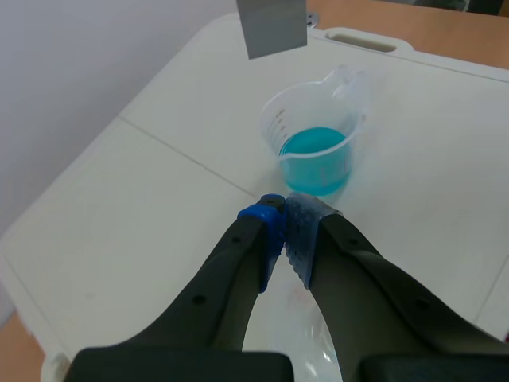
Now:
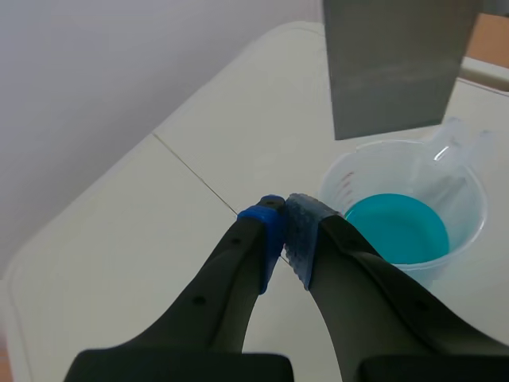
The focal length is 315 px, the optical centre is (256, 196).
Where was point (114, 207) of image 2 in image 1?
[95, 180]
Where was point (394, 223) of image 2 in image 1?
[317, 146]
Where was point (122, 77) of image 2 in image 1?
[82, 73]
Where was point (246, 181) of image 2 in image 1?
[206, 140]
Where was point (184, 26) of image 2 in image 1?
[133, 24]
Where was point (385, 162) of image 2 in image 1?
[303, 101]
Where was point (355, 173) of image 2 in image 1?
[284, 112]
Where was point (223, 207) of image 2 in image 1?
[189, 162]
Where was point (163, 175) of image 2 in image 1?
[134, 148]
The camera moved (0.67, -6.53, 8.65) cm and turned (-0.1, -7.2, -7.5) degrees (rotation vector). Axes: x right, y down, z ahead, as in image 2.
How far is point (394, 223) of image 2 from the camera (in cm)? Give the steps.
Match in image 1: (317, 146)
Lens distortion: small
Without the rotation = (317, 146) rotated by (0.1, 7.2, 7.5) degrees = (366, 155)
Shift in y = 155 - 223 = -68 px
Pixels from centre = 155 - 196 = -41 px
Depth = (focal length · move down - pixels from centre · move ahead) / shift = (315 · (-6.53) - (-41) · 8.65) / (-68) = (-2056.95 - (-354.65)) / (-68) = -1702.3 / (-68) = 25.0 cm
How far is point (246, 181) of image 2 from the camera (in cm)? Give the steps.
Match in image 1: (206, 140)
Lens distortion: small
Without the rotation = (206, 140) rotated by (0.1, 7.2, 7.5) degrees = (254, 137)
Shift in y = 137 - 181 = -44 px
Pixels from centre = 137 - 196 = -59 px
Depth = (focal length · move down - pixels from centre · move ahead) / shift = (315 · (-6.53) - (-59) · 8.65) / (-44) = (-2056.95 - (-510.35)) / (-44) = -1546.6 / (-44) = 35.1 cm
